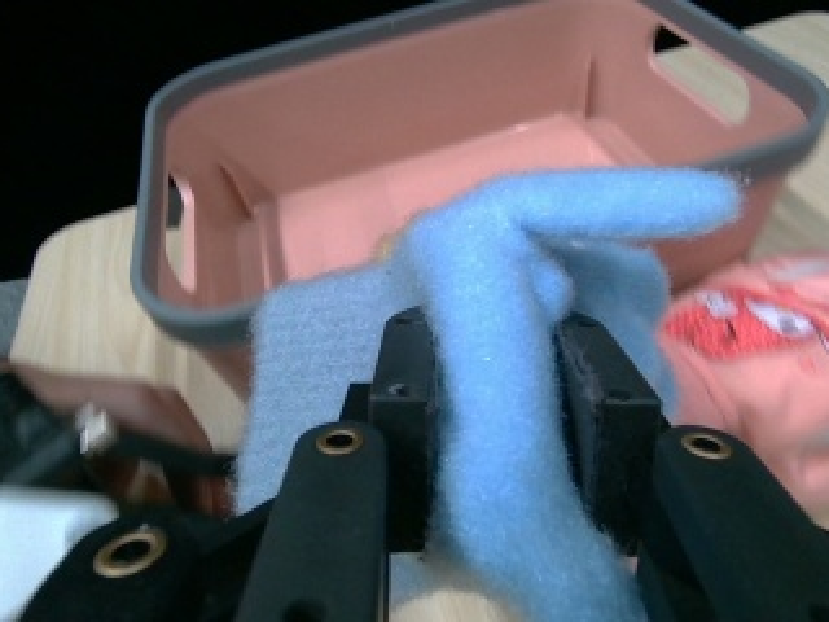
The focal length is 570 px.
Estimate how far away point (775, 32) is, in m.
0.425
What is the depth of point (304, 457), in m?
0.066
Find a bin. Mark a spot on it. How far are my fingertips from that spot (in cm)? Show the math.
Where the fingertips would meet: at (478, 343), depth ≈ 11.2 cm
Bin: at (185, 312), depth ≈ 19.5 cm
Ahead = object depth - fingertip depth = 19.5 - 11.2 = 8.3 cm
Right of the fingertips ≈ -9.5 cm
Down from the fingertips ≈ -0.6 cm
Straight-line distance = sqrt(ahead^2 + right^2 + down^2) = sqrt(8.3^2 + (-9.5)^2 + (-0.6)^2) = 12.6 cm
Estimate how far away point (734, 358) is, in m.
0.180
